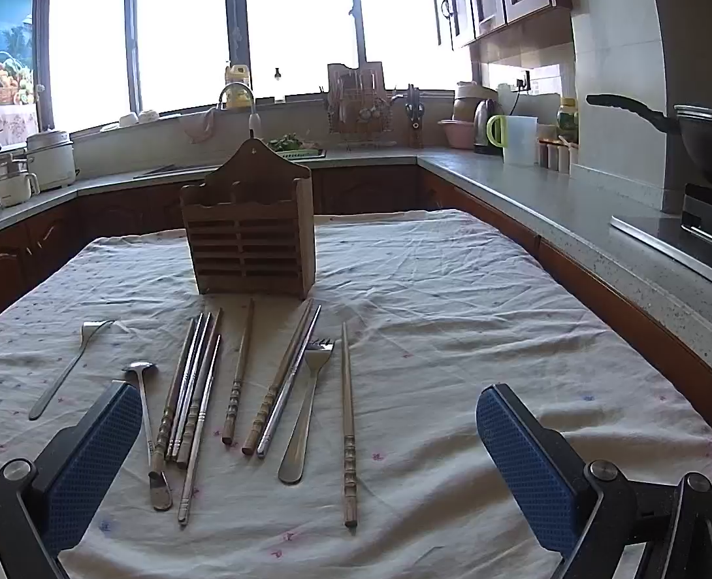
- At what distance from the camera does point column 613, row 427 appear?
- 23.7 centimeters
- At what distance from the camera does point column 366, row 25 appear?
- 185.4 centimeters
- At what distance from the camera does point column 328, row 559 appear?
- 17.3 centimeters
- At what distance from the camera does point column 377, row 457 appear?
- 24.4 centimeters
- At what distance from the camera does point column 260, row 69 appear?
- 190.3 centimeters
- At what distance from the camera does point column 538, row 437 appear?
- 8.1 centimeters
